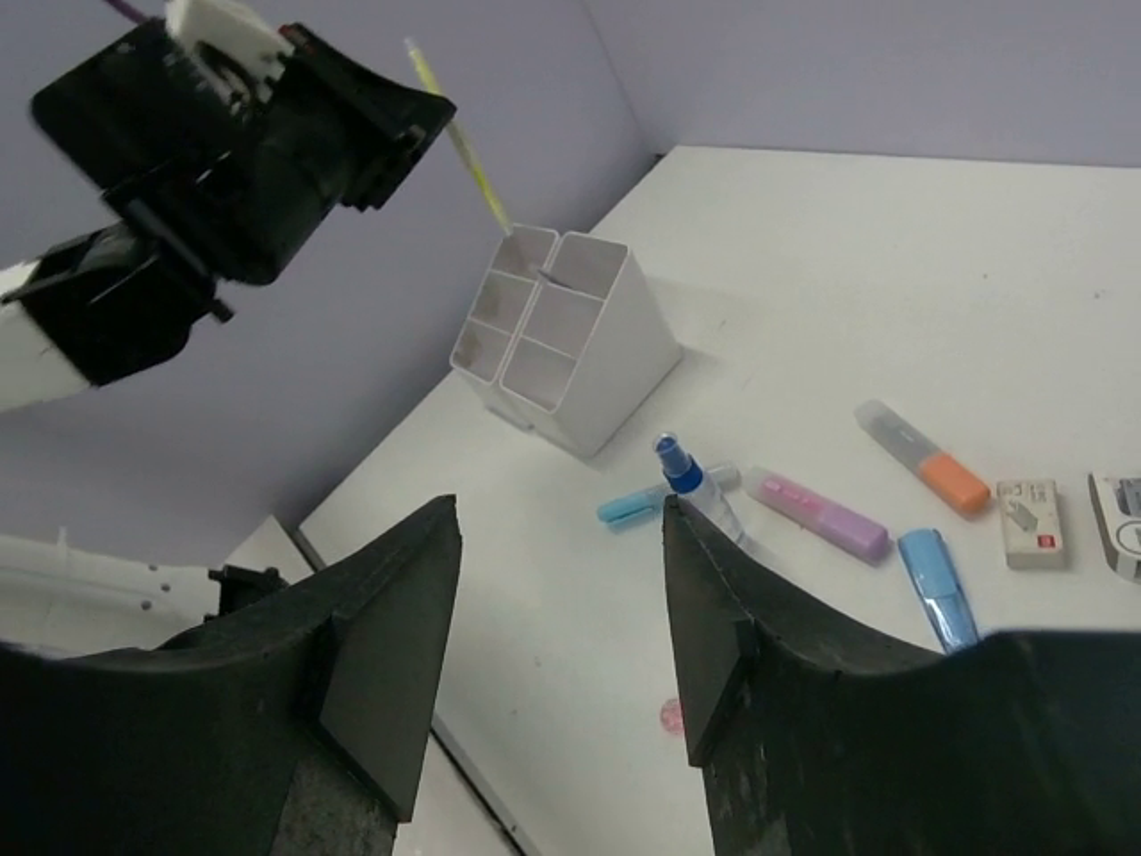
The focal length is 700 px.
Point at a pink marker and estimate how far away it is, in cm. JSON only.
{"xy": [838, 525], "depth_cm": 47.3}
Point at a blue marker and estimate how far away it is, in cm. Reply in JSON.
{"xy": [924, 553], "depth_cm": 43.6}
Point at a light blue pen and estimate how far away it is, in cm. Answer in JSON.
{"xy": [624, 512], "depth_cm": 57.0}
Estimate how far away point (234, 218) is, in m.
0.340
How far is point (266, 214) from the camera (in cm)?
35.0
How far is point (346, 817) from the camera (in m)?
0.082
